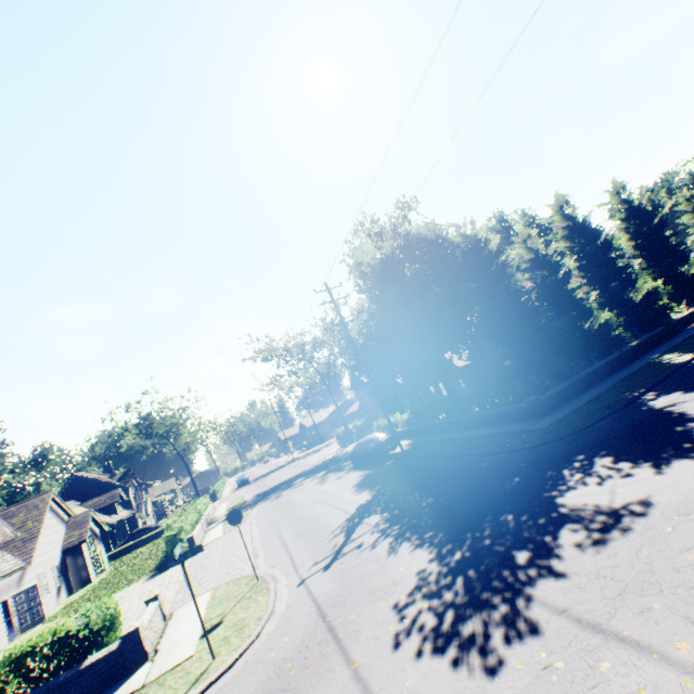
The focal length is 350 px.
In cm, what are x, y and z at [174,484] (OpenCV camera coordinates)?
(-3847, 3051, 7719)

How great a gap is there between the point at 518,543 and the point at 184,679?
7.51 metres

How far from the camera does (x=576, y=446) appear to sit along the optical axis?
34.1ft

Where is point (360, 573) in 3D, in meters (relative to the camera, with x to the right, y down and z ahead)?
(0.34, 5.62, 8.63)

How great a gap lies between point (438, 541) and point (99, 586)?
2686 centimetres

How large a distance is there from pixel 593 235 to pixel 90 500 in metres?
56.2

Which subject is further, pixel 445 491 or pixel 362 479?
pixel 362 479

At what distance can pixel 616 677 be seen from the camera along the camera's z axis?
12.2 ft

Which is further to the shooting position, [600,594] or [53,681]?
[53,681]

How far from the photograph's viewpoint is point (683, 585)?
14.5 feet

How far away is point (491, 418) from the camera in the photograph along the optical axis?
17766mm

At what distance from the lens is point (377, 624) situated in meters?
6.38

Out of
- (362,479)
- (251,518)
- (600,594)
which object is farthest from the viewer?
(251,518)

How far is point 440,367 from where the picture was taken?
24812mm

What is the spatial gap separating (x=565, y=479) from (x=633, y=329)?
709 inches

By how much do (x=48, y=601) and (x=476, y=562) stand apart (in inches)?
1194

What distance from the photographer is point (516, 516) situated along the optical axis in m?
7.92

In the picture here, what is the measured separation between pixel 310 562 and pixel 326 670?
18.1ft

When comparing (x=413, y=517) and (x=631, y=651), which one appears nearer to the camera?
(x=631, y=651)

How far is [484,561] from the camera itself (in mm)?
6820

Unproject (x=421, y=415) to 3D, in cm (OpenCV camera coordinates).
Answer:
(516, 478, 2409)

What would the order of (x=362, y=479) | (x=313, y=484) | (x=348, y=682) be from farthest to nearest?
(x=313, y=484), (x=362, y=479), (x=348, y=682)

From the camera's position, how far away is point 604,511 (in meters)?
6.66
